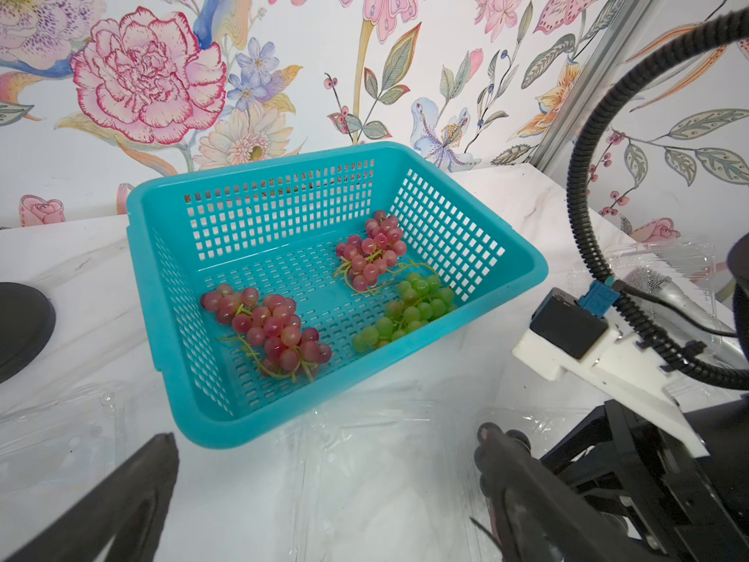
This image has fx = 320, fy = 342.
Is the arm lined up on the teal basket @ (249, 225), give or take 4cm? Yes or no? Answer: no
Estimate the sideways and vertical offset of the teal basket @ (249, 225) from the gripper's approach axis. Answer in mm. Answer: left: 98mm; down: 34mm
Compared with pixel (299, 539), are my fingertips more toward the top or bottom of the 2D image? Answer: top
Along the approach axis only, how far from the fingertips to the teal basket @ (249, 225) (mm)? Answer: approx. 301mm
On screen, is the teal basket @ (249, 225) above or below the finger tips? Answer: above
